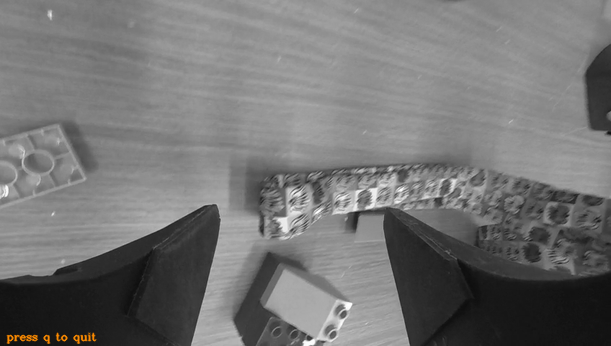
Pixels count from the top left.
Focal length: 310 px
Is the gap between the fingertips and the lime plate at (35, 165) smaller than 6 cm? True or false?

false

